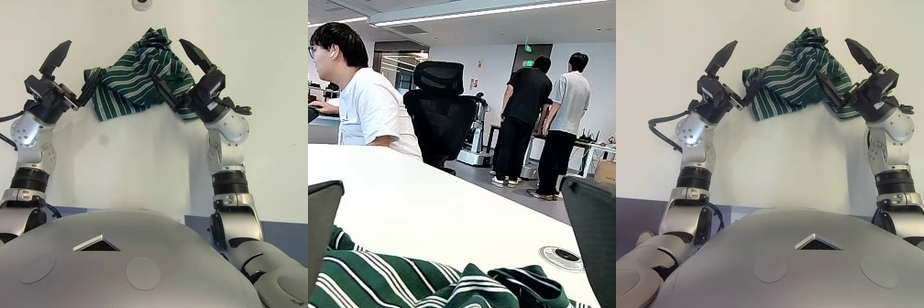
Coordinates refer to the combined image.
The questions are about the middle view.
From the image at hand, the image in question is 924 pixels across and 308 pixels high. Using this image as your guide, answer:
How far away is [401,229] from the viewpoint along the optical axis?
0.380 metres

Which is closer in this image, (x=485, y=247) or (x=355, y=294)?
(x=355, y=294)

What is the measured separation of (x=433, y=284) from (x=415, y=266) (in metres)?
0.022

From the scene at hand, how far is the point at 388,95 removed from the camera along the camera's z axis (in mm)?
1085

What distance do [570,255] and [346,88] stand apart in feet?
3.410

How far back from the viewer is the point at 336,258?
224 mm

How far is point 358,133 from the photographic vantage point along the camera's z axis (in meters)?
1.104

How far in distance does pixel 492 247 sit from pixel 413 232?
10.9 cm

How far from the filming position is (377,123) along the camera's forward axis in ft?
3.391

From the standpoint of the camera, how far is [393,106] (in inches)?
42.46

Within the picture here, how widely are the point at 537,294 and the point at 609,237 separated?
18.2 centimetres

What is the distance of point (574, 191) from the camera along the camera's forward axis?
0.303 ft

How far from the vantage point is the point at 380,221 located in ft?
1.289

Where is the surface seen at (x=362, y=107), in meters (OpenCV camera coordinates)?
(-0.381, -0.177, 1.061)

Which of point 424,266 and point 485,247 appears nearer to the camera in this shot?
point 424,266

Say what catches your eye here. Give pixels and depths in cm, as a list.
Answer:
- T-shirt (428, 305): 22.2 cm

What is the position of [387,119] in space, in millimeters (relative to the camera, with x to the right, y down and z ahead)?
(-281, -129, 1042)
